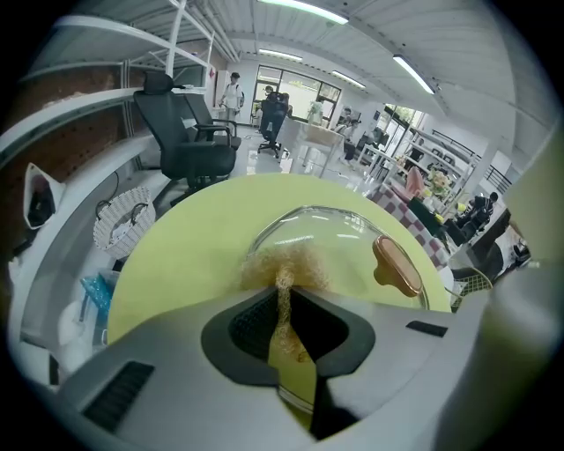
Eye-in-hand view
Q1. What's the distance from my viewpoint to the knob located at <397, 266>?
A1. Maybe 102 millimetres.

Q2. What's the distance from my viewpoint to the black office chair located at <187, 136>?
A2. Maybe 933 millimetres.

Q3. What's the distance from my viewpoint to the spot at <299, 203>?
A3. Maybe 249 millimetres.

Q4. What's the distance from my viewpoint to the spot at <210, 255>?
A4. Maybe 141 millimetres.

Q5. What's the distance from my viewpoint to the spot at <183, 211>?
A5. Maybe 173 millimetres.

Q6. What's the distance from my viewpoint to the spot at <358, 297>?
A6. Maybe 145 millimetres.

